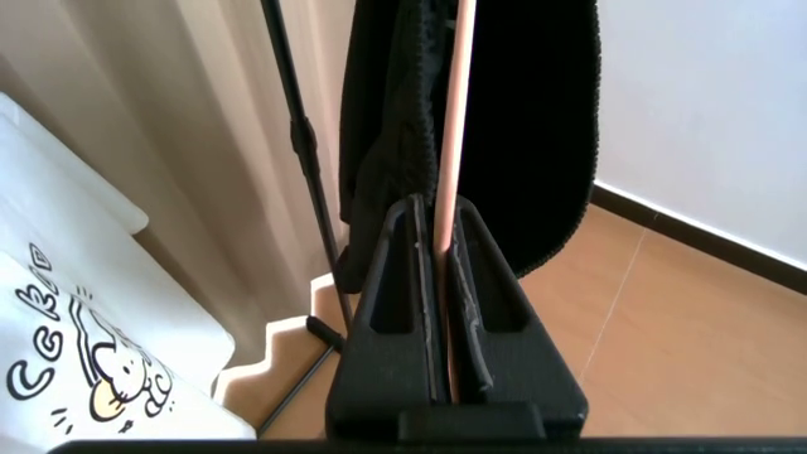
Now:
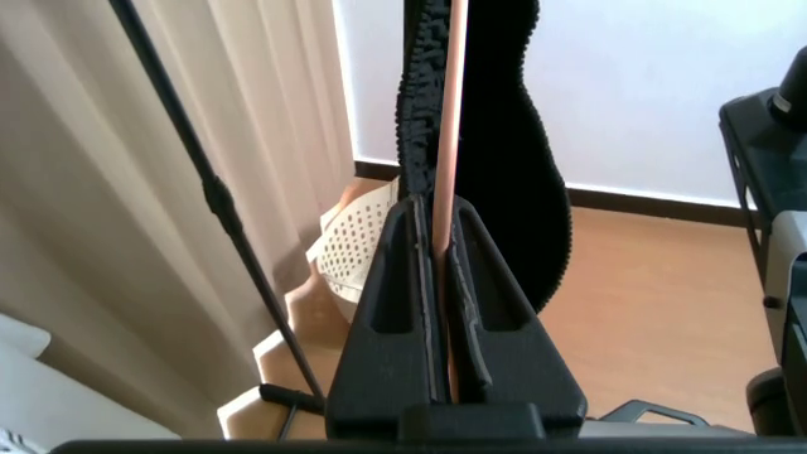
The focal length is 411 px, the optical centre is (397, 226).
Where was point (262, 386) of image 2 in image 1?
[310, 317]
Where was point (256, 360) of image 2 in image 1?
[311, 291]
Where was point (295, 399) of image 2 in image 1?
[335, 340]
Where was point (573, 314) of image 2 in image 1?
[642, 363]
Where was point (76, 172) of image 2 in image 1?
[192, 77]
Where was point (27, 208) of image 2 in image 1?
[145, 100]
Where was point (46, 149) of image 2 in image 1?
[171, 50]
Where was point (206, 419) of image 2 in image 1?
[258, 328]
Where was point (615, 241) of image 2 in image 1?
[726, 302]
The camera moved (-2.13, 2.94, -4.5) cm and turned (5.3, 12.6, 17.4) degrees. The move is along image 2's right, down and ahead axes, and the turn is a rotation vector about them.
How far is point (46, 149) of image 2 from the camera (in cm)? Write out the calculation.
In image 1: (171, 50)
Lens distortion: small
Corrected for the turn = (171, 50) rotated by (-5.3, -12.6, -17.4) degrees = (-1, 166)
Shift in x = -1 - 46 = -47 px
Pixels from centre = -1 - 397 = -398 px
Depth = (focal length * move right - pixels from centre * move ahead) / shift = (411 * (-2.13) - (-398) * (-4.5)) / (-47) = (-875.43 - 1791) / (-47) = -2666.43 / (-47) = 56.7 cm
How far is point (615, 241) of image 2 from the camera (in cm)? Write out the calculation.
In image 1: (726, 302)
Lens distortion: too large to triangulate
Estimated depth ≈ 147.7 cm
